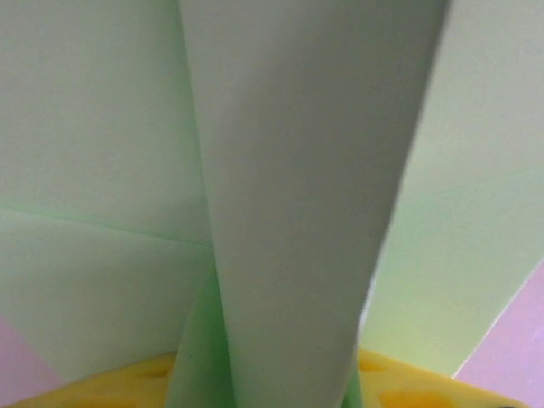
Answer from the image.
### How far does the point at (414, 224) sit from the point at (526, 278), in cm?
2.8 centimeters

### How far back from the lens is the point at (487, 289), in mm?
102 millimeters

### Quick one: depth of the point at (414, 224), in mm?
99 millimeters

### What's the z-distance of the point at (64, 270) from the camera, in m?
0.090 meters

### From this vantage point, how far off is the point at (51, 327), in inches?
3.4 inches

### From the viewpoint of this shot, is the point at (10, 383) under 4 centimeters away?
No

